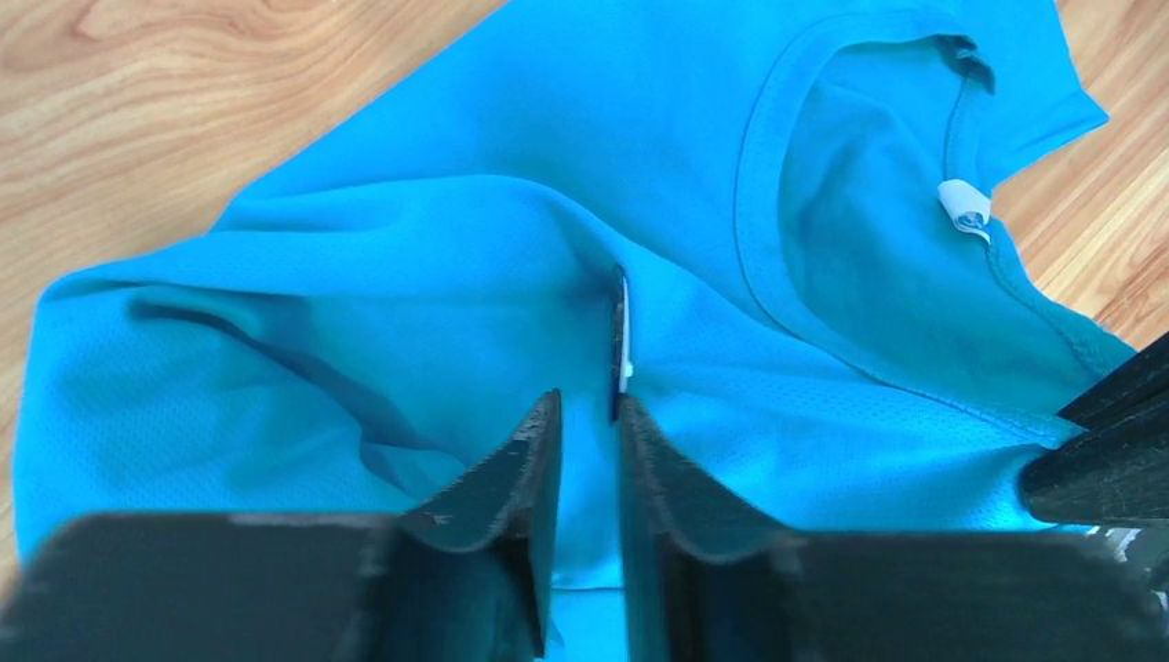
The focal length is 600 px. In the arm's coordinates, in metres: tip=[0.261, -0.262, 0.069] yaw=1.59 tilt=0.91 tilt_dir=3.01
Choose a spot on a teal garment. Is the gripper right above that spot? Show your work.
Teal garment: at (294, 364)
Going straight down, the gripper lands at: (572, 396)
Offset right in the picture ≈ -0.080 m
Offset up in the picture ≈ 0.009 m
Picture right, in the arm's axes = (cos(yaw), sin(yaw)) = (cos(1.59), sin(1.59)) = (-0.019, 1.000)
Picture up, in the arm's axes = (-sin(yaw), cos(yaw)) = (-1.000, -0.019)
Move = offset right × picture right + offset up × picture up = -0.080 × (-0.019, 1.000) + 0.009 × (-1.000, -0.019) = (-0.007, -0.080) m
New position = tip + move = (0.261, -0.262) + (-0.007, -0.080) = (0.254, -0.342) m
Length of the move = √((-0.007)² + (-0.080)²) = 0.080 m
Lined up (within 0.02 m)? 0.080 ≥ 0.02, so no
